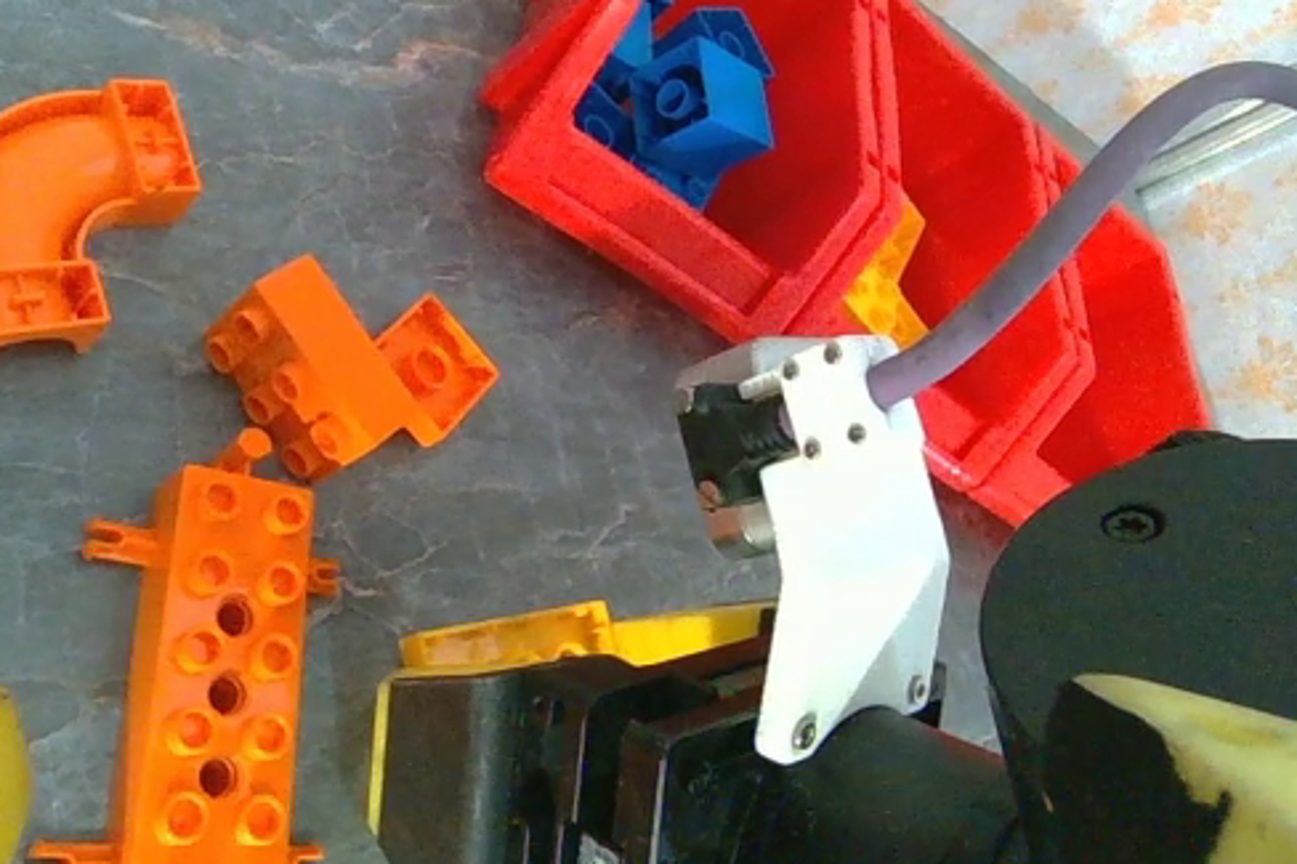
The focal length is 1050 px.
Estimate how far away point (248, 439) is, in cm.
24.1
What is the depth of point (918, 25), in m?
0.440
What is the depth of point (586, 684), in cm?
18.7
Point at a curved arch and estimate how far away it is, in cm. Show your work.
Position in the image: (38, 214)
Endpoints: (34, 98), (84, 349)
Span in pixels = √((84 − 34)² + (349 − 98)²) = 256 px
True span ≈ 6.2 cm
Distance = focal length × true span / span in pixels = 1050 × 6.2 / 256 = 25.4 cm
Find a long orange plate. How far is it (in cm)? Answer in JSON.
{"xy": [211, 705], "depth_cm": 21.3}
